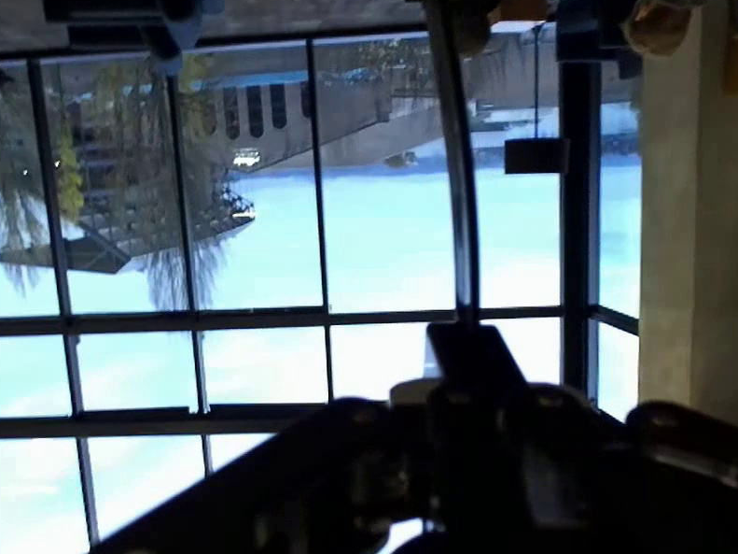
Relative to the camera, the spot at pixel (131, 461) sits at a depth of 257.3 in.
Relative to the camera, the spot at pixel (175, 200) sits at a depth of 247.2 in.
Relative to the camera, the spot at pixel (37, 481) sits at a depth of 254.5 in.
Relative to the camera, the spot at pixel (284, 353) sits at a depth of 253.4 in.
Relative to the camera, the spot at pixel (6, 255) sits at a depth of 244.8 in.
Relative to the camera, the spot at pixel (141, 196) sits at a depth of 246.3 in.
